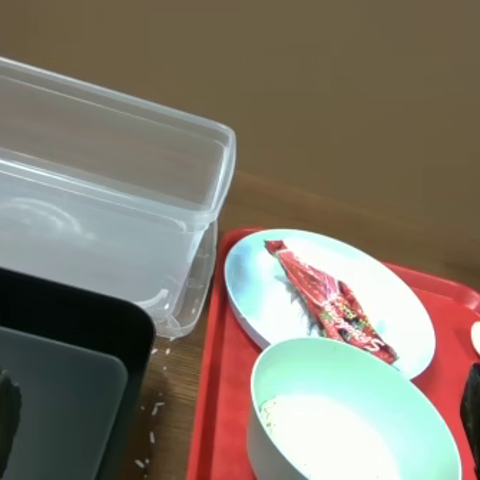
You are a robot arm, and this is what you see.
Distance from the claw tips to the red tray at pixel 457,307 is estimated at 450 mm.
